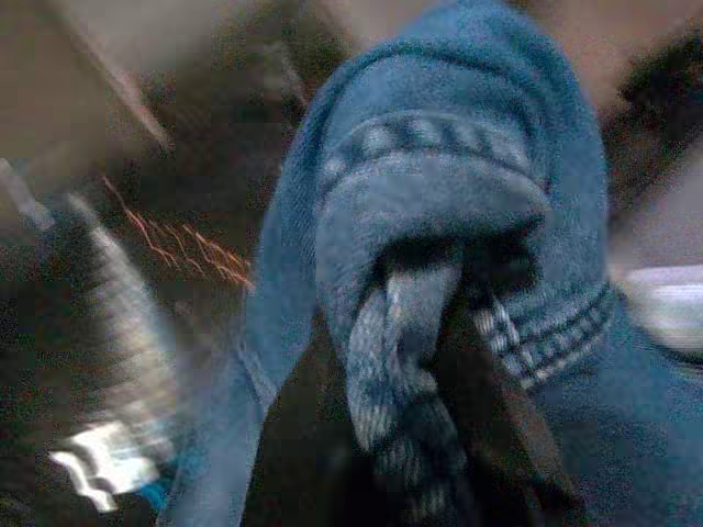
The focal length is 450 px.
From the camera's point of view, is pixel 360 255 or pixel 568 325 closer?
pixel 360 255

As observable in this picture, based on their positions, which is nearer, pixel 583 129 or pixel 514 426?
pixel 514 426

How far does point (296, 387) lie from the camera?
0.07 metres

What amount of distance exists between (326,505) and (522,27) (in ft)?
0.28

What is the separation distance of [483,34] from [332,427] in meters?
0.07

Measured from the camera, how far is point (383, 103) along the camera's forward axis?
0.07m

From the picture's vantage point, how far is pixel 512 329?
0.254ft

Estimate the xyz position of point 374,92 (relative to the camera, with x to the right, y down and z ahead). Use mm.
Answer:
(3, -29, 75)

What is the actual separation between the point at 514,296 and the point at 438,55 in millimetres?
44

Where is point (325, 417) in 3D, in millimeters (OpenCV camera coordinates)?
(-4, 20, 58)

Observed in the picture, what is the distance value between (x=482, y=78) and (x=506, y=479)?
2.48 inches

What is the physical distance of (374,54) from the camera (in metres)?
0.08

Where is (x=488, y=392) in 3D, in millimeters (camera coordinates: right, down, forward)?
(19, 18, 63)

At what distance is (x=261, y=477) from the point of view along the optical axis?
2.40 inches

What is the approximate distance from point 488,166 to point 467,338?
0.03 metres

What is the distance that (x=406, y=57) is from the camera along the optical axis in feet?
0.25

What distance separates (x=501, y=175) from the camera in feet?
0.23

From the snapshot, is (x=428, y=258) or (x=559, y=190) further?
(x=559, y=190)

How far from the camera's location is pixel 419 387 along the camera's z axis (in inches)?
2.31

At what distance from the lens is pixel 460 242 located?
66 millimetres
